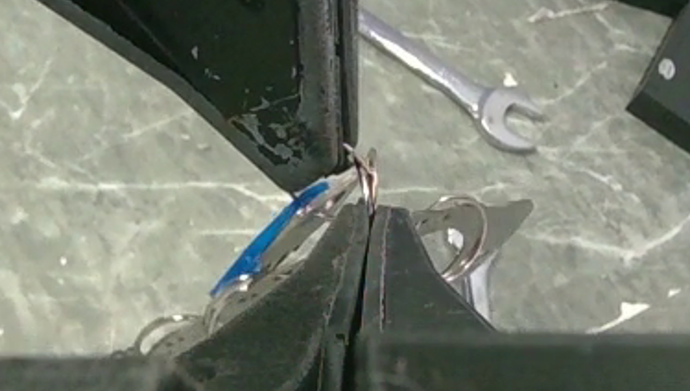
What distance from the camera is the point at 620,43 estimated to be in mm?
610

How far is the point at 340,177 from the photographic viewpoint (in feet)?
0.512

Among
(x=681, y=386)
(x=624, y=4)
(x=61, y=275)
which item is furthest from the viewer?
(x=624, y=4)

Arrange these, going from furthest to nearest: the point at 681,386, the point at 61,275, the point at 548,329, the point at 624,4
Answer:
the point at 624,4, the point at 548,329, the point at 61,275, the point at 681,386

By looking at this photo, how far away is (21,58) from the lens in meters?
0.478

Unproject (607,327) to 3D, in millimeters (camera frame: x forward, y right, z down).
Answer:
(489, 162, 81)

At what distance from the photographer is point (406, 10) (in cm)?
57.1

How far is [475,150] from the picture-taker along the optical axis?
0.527 m

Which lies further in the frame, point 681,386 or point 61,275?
point 61,275

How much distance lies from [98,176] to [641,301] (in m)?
0.337

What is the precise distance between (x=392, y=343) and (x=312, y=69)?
0.098m

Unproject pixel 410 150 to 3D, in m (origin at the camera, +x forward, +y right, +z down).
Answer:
(0.515, 0.043, -0.030)

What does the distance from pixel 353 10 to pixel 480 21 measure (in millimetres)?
472

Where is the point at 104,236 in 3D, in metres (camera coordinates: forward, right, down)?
(0.442, -0.127, 0.021)

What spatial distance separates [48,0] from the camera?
0.127 m

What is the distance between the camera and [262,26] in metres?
0.128

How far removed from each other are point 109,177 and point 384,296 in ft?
1.266

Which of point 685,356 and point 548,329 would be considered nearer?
point 685,356

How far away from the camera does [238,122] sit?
0.140 m

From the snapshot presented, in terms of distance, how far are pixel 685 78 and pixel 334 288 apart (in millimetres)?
547

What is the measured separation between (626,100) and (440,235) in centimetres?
20.9

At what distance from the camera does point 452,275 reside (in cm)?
46.3

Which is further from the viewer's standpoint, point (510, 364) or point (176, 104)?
point (176, 104)
